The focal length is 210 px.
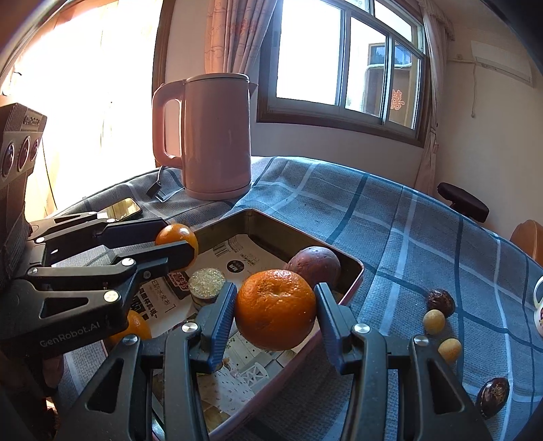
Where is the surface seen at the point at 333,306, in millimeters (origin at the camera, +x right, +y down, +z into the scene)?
(28, 34, 92)

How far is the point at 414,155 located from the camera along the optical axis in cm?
166.9

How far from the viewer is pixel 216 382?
4.64 inches

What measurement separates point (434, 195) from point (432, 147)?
0.545m

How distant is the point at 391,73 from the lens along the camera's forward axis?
113.3cm

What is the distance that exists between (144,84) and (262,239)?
3.422 ft

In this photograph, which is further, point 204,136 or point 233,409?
point 204,136

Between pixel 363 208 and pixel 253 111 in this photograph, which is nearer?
pixel 363 208

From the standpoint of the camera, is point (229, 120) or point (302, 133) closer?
point (229, 120)

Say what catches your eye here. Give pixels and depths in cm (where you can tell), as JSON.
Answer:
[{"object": "tray", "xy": [353, 271], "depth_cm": 17.5}, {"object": "dark fruit", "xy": [492, 394]}]

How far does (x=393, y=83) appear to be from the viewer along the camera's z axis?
128.4cm

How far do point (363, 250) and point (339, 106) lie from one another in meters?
1.319

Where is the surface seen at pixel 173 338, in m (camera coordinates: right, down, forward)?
(-0.039, 0.041, 0.067)

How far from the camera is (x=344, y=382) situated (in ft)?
0.399

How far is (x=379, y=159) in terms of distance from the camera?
1.511 metres

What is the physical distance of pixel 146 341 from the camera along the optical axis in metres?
0.067

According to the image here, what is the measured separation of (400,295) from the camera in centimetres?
19.3

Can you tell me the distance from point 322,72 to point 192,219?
1362 millimetres
